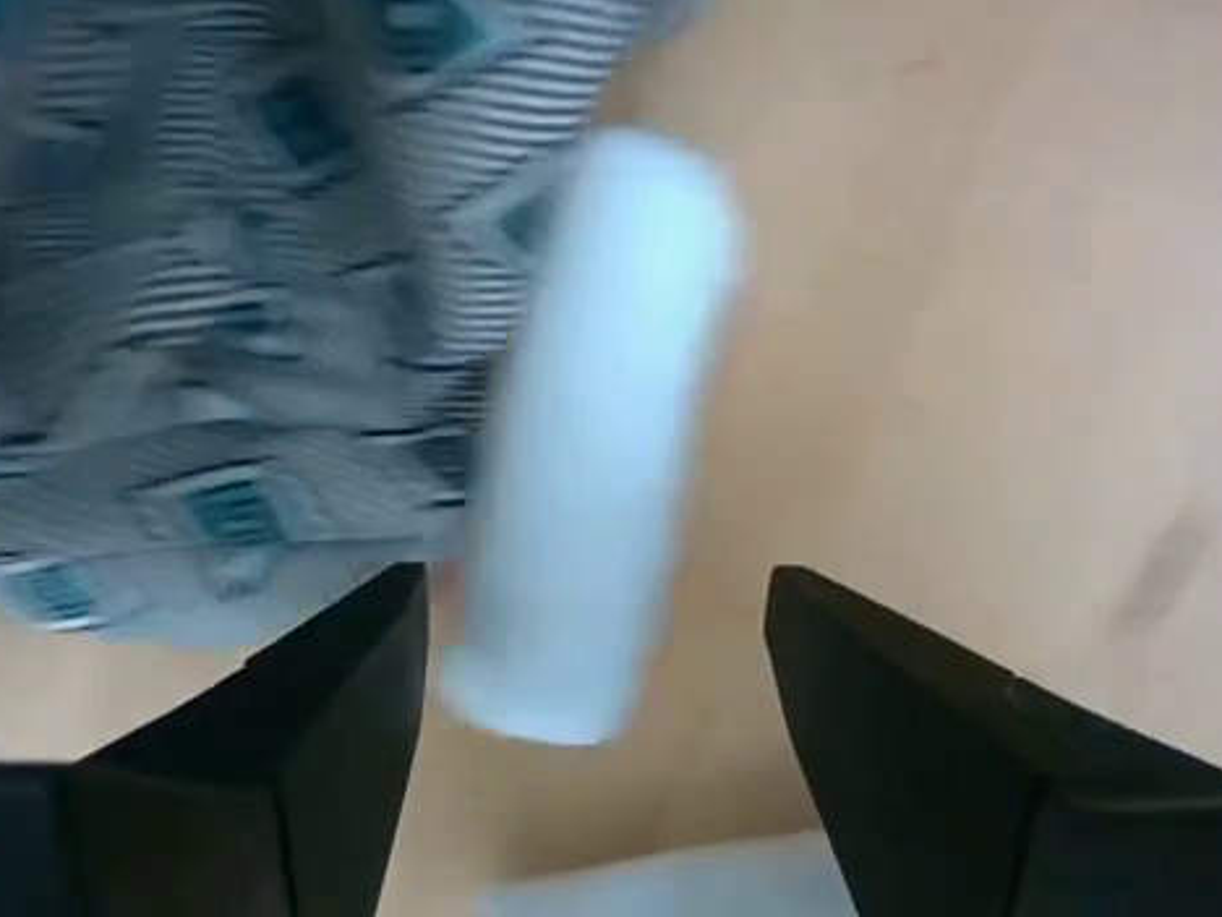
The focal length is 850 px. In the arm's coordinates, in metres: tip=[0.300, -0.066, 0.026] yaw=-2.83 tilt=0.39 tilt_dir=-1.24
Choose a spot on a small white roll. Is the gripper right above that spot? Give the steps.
Small white roll: pixel (591, 437)
Spot straight below the gripper: (581, 582)
Gap right in the image ~ 0.001 m
Gap up in the image ~ 0.023 m
Image right, in the arm's axes = (cos(yaw), sin(yaw)) = (cos(-2.83), sin(-2.83)) = (-0.952, -0.307)
Image up, in the arm's axes = (-sin(yaw), cos(yaw)) = (0.307, -0.952)
Move = gap right * image right + gap up * image up = 0.001 * (-0.952, -0.307) + 0.023 * (0.307, -0.952) = (0.006, -0.022) m
Target = tip + move = (0.300, -0.066) + (0.006, -0.022) = (0.306, -0.088) m
Distance to move = sqrt(0.006**2 + (-0.022)**2) = 0.023 m
Lined up (within 0.02 m)? 0.023 >= 0.02, so no
